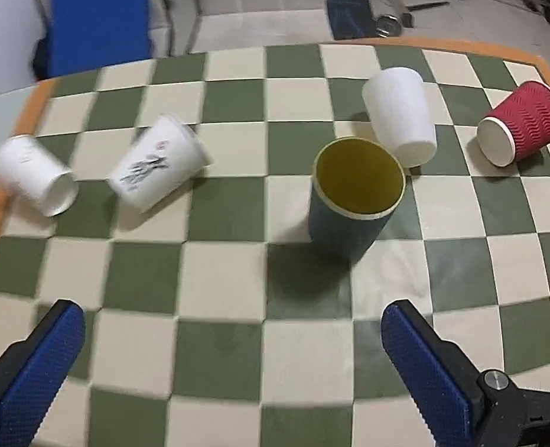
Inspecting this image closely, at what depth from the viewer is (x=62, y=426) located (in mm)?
267

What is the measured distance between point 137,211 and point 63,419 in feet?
0.771

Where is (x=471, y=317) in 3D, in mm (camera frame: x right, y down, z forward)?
(196, 95, 315)

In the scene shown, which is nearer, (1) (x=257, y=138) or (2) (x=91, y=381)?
(2) (x=91, y=381)

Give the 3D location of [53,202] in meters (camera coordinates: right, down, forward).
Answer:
(-0.245, -0.020, 0.349)

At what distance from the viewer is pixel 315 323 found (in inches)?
12.54

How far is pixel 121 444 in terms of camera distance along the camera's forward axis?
0.872 ft

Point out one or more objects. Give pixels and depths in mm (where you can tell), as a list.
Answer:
- ribbed red cup [520,128]: 334 mm
- printed white cup [158,168]: 327 mm
- dark green cup [352,203]
- small white cup [33,174]: 322 mm
- plain white cup [400,115]: 342 mm
- checkered table [217,386]: 294 mm

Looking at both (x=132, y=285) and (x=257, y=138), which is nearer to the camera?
(x=132, y=285)

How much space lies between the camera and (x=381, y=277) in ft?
1.100

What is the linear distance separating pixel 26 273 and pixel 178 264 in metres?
0.182

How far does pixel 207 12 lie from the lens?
97.4 centimetres

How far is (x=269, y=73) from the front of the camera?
453 mm

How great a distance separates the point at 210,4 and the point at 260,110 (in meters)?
0.774

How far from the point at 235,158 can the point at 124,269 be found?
0.169 metres

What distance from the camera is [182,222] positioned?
0.361 meters

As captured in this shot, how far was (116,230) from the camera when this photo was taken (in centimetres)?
35.8
